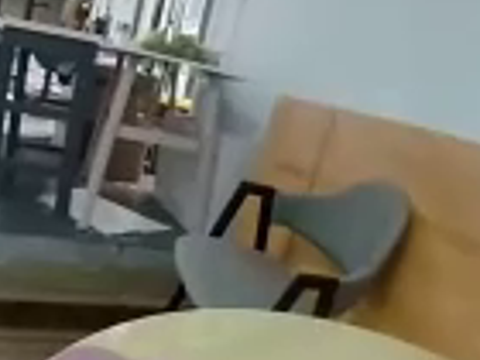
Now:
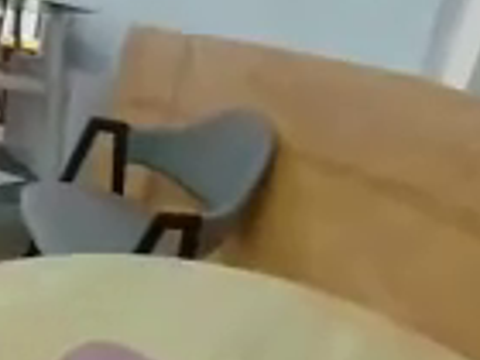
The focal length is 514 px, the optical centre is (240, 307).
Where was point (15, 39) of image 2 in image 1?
[169, 98]
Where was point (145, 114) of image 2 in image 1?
[290, 180]
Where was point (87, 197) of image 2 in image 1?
[234, 253]
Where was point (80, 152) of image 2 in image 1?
[229, 211]
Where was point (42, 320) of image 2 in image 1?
out of view
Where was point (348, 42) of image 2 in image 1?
out of view
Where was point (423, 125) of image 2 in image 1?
out of view
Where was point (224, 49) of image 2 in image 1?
[367, 124]
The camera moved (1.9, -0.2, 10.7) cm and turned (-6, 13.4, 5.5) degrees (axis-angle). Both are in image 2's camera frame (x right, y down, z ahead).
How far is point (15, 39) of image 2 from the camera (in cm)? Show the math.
In image 1: (169, 98)
Lens distortion: too large to triangulate
Depth by eye ≈ 253.5 cm
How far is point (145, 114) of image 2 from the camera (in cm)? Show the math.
In image 1: (290, 180)
Lens distortion: too large to triangulate
Depth by eye ≈ 165.2 cm
